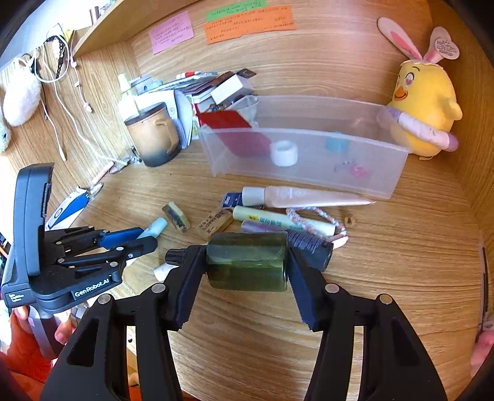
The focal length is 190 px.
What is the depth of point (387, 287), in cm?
11.8
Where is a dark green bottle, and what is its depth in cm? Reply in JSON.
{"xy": [247, 262], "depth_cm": 10.2}
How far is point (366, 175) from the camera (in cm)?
17.8
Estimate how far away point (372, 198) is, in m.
0.190
